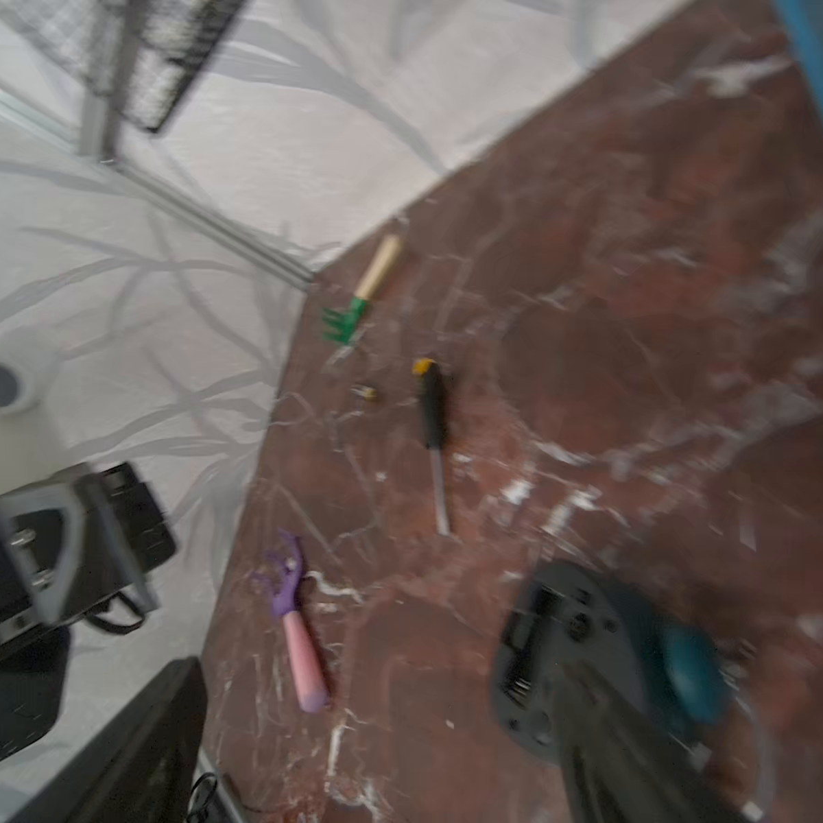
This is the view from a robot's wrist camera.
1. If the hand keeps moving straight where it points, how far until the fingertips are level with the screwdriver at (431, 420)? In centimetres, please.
31.0
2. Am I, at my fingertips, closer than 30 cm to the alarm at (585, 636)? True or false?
True.
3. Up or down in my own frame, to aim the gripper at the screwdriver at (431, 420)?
down
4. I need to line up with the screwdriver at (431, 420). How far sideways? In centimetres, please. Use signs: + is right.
4.9
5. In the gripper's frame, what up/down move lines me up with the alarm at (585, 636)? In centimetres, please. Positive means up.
-9.5
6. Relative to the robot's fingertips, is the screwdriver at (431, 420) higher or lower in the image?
Higher.
